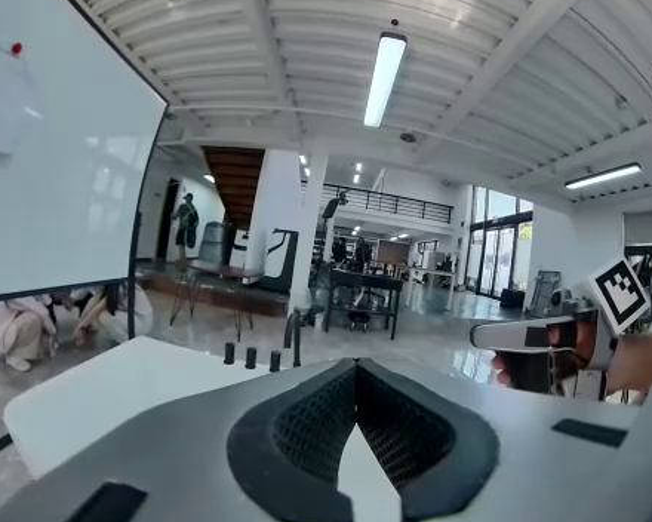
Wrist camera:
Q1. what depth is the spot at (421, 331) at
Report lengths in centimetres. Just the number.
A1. 339.0

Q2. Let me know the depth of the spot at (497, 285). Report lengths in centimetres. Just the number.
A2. 442.3

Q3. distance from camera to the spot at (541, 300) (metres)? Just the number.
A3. 3.709

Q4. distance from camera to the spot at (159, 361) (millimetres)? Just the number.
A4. 798

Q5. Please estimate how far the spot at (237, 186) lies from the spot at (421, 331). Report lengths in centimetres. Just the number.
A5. 455.1

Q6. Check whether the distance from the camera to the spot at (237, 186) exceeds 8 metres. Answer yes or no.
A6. No

